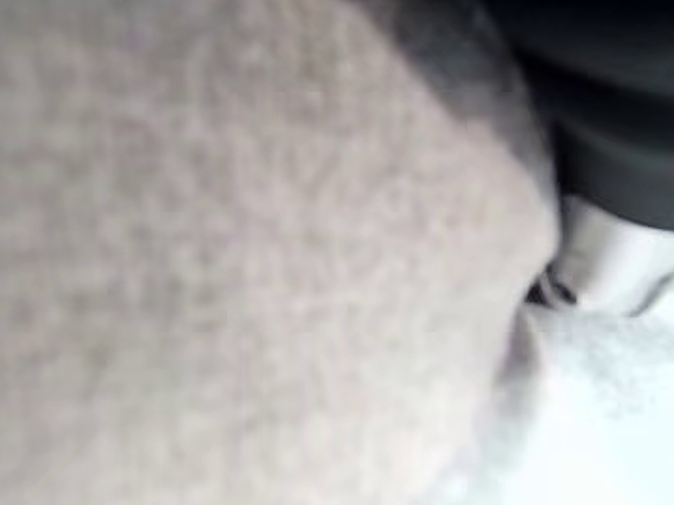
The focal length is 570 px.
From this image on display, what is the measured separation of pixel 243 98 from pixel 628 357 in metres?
0.079

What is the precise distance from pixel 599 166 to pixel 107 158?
2.69 inches

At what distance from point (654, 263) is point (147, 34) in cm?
8.1

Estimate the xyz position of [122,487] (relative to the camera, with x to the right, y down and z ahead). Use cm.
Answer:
(-1.6, 1.8, 4.6)

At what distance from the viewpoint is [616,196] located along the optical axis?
0.065 metres

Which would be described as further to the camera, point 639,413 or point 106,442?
point 639,413

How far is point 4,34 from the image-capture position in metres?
0.074

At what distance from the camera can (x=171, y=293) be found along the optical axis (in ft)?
0.299

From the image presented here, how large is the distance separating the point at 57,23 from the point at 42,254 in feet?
0.105

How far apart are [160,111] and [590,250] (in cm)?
6.8

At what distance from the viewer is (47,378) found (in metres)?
0.083

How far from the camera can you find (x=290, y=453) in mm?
58

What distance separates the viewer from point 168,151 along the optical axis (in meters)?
0.093

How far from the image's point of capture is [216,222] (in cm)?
9.8

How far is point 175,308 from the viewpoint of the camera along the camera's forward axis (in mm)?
90

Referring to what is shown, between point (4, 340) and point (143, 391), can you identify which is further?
point (4, 340)

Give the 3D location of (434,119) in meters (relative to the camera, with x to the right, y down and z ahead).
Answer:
(0.011, -0.015, 0.063)

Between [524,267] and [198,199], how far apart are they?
54 millimetres

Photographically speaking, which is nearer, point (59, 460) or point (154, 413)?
point (154, 413)

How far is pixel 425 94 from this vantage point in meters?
0.059

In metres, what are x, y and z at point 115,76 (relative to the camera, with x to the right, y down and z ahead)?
(-0.032, -0.026, 0.083)
